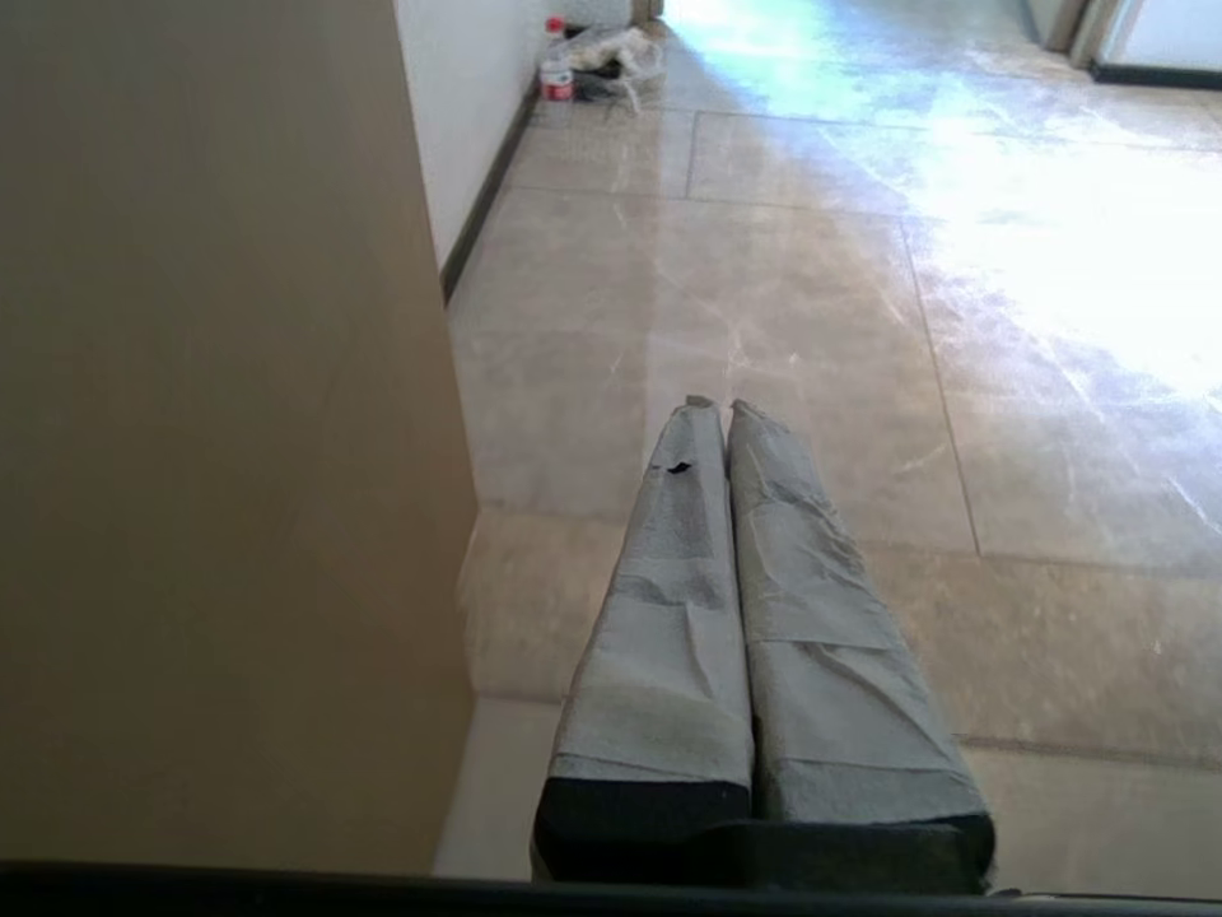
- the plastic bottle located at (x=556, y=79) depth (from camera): 171.6cm
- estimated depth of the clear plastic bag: 185.9cm
